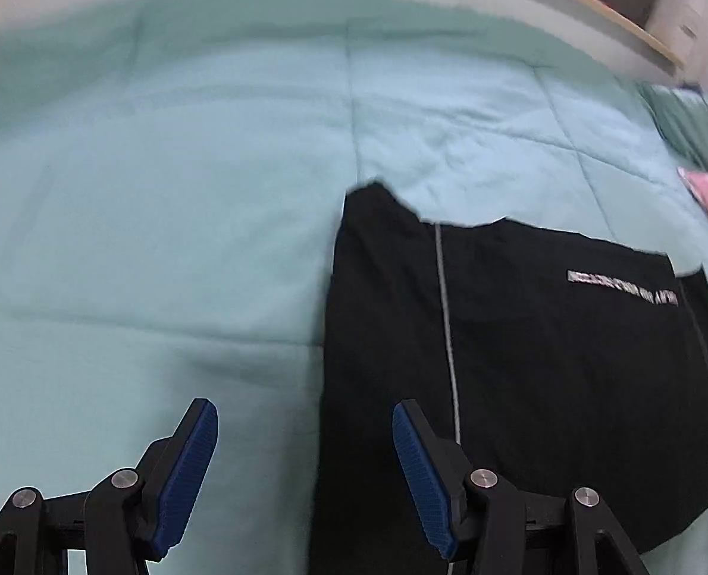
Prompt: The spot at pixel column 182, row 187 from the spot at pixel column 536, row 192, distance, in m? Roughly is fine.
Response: Approx. 0.39 m.

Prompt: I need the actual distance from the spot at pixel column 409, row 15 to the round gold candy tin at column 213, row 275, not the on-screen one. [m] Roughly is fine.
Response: This photo doesn't show any round gold candy tin.

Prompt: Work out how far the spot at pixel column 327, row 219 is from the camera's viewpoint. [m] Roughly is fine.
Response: Approx. 0.32 m.

